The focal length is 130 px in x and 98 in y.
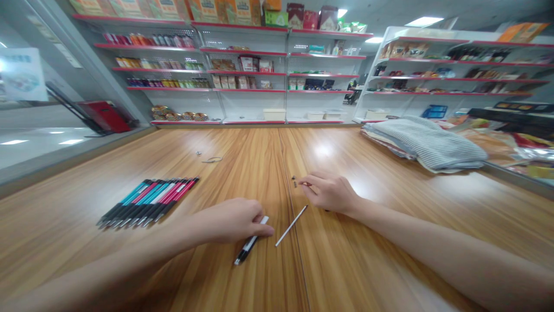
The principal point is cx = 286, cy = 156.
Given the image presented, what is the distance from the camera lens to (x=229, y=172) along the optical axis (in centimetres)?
37.5

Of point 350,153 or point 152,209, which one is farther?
point 350,153

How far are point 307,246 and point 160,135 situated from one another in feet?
2.615

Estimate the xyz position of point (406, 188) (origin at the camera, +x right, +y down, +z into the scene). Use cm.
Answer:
(29.4, 10.5, 33.1)

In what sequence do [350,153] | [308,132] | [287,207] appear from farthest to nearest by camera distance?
[308,132]
[350,153]
[287,207]

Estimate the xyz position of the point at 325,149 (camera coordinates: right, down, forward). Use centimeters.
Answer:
(14.4, -3.6, 51.4)

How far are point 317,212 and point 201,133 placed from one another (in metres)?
0.664

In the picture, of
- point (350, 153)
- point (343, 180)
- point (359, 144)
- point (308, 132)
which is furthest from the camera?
point (308, 132)

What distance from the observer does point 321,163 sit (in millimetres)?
428

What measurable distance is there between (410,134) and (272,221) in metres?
0.568

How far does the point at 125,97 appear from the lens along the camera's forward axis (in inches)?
83.72

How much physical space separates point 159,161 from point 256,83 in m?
2.410

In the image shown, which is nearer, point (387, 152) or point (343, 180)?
point (343, 180)

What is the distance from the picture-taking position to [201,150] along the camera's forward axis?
484mm

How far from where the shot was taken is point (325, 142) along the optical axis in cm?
57.4

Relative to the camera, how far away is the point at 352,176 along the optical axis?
37.0 cm

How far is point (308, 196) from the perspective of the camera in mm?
261

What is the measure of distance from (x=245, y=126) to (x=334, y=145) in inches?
19.42

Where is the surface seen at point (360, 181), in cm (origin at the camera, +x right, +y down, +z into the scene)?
(19.1, 8.6, 35.1)

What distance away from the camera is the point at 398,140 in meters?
0.482

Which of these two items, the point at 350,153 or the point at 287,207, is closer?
the point at 287,207

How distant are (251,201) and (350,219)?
7.55 inches

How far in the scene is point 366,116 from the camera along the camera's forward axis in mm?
2962
